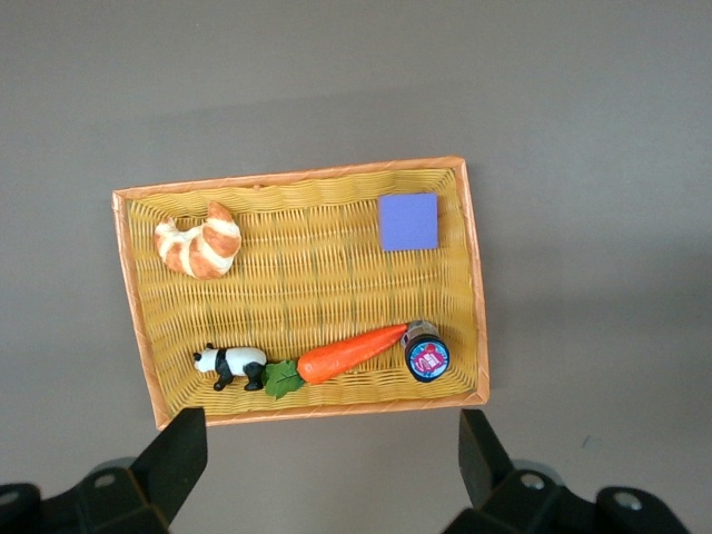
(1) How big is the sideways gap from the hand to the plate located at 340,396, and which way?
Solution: Can't see any plate.
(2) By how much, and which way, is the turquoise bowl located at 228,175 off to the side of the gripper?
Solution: Not visible.
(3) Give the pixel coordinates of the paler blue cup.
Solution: No paler blue cup in view.
